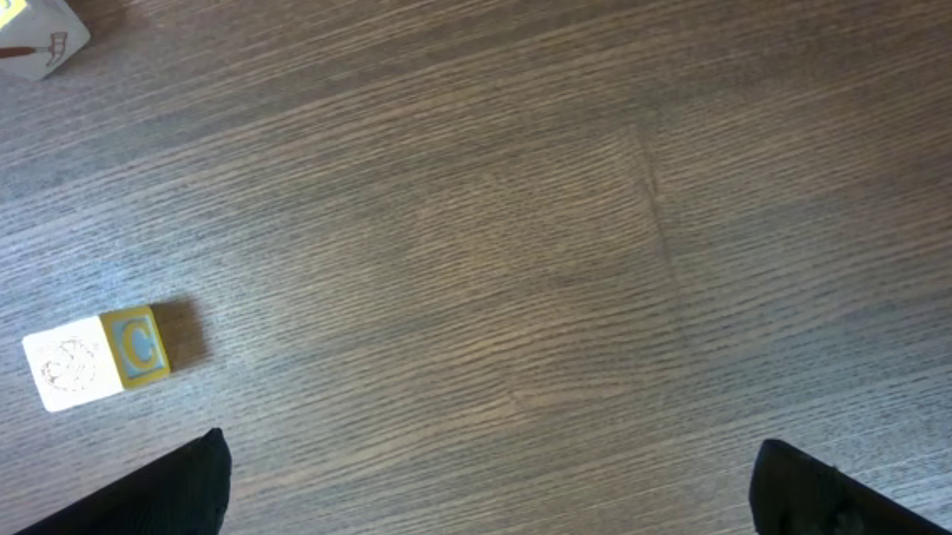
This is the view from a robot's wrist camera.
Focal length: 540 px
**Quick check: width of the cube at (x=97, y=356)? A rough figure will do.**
3 centimeters

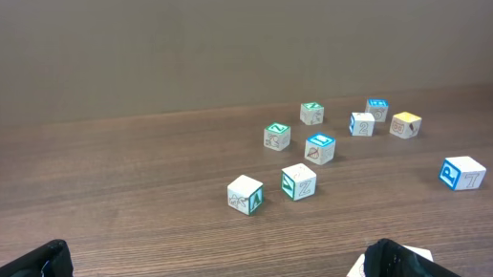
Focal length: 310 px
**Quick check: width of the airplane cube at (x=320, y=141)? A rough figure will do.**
4 centimeters

